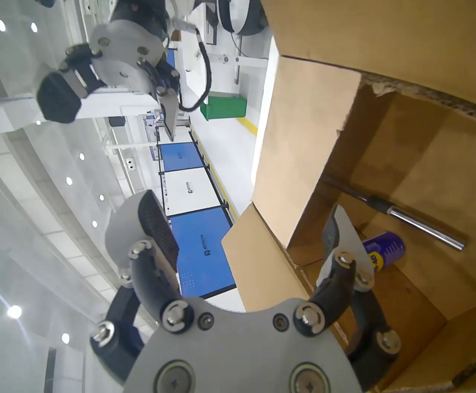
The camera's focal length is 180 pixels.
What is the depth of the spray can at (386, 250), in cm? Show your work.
Physical size ≈ 4.1 cm
Endpoints: (379, 235), (392, 263)
Size in the image = sqrt((392 - 379)^2 + (263 - 235)^2) = 31 px
Distance = focal length * physical size / size in the image = 180 * 4.1 / 31 = 23.8 cm
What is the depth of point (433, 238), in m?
0.21
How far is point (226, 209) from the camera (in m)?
3.25
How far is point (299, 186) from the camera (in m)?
0.21
